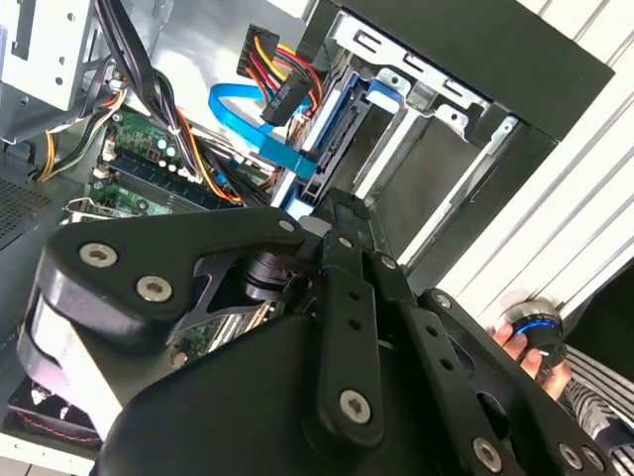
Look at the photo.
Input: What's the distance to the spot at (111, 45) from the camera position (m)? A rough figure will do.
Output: 0.22 m
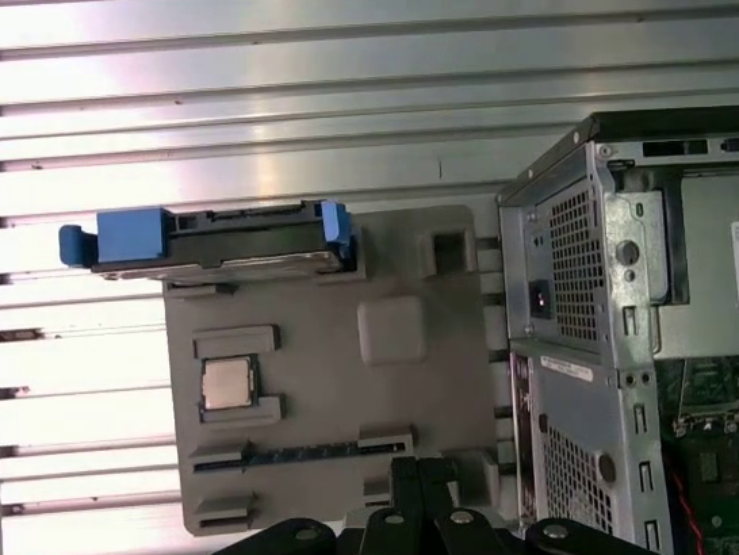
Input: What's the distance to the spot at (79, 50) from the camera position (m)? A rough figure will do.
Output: 0.39 m
